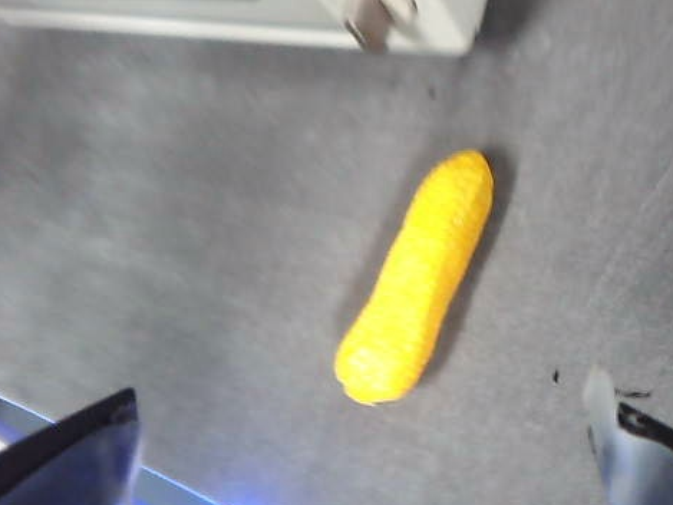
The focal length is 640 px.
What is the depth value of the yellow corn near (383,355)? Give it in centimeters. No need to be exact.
31 cm
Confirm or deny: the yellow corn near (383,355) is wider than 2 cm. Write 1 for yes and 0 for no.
1
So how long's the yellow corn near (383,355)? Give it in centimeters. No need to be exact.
13 cm
